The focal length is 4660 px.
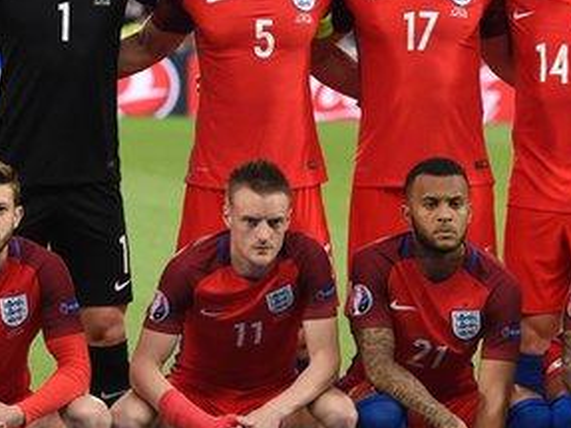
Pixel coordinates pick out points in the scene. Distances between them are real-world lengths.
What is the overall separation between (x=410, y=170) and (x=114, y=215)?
129cm

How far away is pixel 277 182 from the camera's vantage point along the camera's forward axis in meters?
16.0

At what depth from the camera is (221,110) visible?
56.6 feet

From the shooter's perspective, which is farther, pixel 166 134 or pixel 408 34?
pixel 166 134

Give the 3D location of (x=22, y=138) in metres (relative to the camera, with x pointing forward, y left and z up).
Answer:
(17.17, 0.97, 0.28)

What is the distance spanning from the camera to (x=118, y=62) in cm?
1763

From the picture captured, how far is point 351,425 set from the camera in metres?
15.9

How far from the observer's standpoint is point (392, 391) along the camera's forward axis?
1593 centimetres

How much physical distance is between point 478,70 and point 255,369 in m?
1.52

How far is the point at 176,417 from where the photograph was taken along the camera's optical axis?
15846 millimetres

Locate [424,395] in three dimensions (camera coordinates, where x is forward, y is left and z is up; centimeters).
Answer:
(1587, -47, -62)

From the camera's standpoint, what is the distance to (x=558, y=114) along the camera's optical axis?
56.7 feet

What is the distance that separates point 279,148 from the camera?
56.5 feet

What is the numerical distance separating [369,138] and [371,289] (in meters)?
1.34

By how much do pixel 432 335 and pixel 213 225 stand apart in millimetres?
1389

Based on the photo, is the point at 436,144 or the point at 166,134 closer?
the point at 436,144

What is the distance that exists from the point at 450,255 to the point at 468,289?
0.14 metres

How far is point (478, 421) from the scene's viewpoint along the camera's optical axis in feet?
52.5

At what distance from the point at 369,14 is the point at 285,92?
426 mm

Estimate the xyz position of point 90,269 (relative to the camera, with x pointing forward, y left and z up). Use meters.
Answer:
(17.32, 0.73, -0.21)
